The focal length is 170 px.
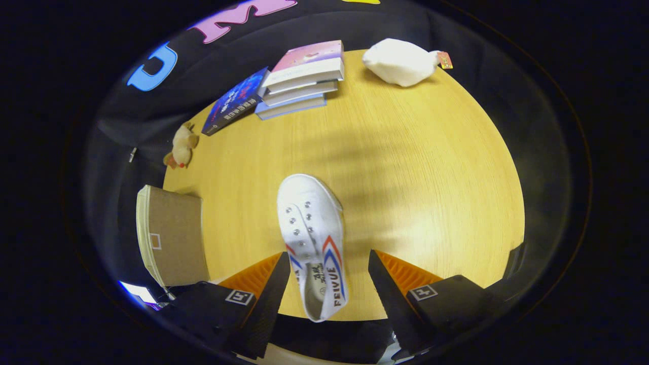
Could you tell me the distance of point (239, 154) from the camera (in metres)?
0.352

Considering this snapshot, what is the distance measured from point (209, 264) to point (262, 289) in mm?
390

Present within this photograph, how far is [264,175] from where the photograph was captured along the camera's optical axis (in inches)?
12.26

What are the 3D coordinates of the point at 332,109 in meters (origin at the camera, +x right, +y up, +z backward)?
(0.006, 0.189, -0.307)

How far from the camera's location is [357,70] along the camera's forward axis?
12.85 inches

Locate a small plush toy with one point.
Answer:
(181, 146)

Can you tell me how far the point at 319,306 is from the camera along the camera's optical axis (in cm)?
18.8

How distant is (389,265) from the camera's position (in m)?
0.113

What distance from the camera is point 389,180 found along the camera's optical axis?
0.240m

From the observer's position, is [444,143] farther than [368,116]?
No

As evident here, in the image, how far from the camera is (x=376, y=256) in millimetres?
132

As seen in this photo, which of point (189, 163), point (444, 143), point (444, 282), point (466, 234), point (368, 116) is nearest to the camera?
point (444, 282)

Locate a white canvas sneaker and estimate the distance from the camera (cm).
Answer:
(314,243), 20.4 cm

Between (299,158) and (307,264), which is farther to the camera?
(299,158)

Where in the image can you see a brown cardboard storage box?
(170, 236)

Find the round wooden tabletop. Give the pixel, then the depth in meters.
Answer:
(416, 167), 0.232 meters

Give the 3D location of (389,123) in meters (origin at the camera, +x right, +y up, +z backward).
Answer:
(0.107, 0.135, -0.264)

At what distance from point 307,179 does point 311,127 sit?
0.143 metres

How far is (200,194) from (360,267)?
18.16 inches

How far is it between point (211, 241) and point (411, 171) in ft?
1.539

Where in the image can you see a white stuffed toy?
(400, 61)

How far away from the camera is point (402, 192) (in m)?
0.230
